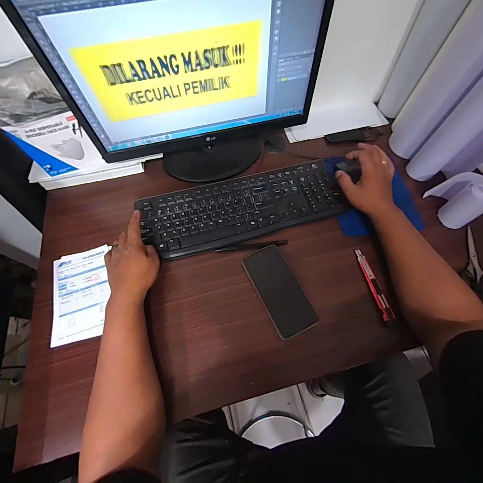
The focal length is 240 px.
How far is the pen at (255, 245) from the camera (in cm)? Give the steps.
Edge pixels: (214, 250), (288, 242)
Real span across the line of sight ≈ 14.9 cm
Apparent span = √((288 - 214)² + (250 - 242)²) = 74 px
Depth = focal length × real span / apparent span = 240 × 14.9 / 74 = 48.3 cm
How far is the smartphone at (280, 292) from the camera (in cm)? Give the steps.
Edge pixels: (258, 250), (301, 332)
Real span across the line of sight ≈ 17.0 cm
Apparent span = √((301 - 258)² + (332 - 250)²) = 93 px
Depth = focal length × real span / apparent span = 240 × 17.0 / 93 = 43.9 cm
